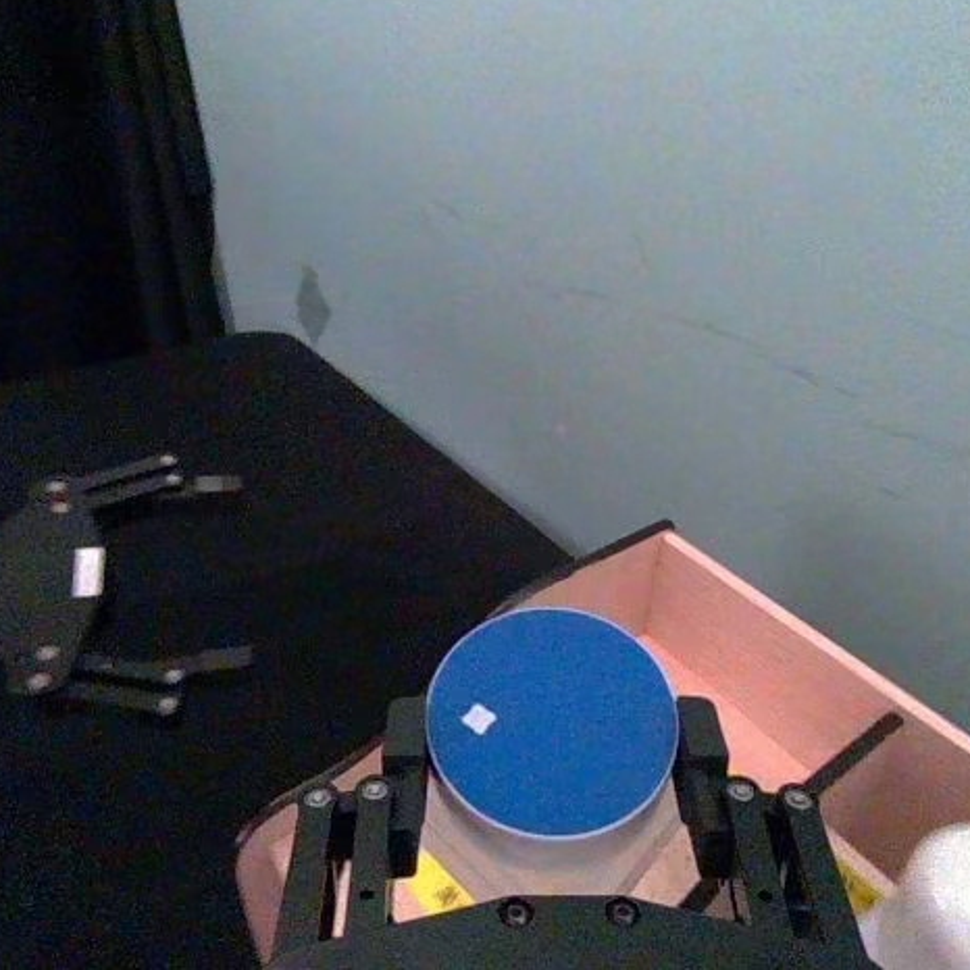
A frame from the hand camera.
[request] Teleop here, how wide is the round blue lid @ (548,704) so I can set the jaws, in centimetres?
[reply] ~4.5 cm
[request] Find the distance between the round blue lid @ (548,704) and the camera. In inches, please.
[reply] ~6.0 in
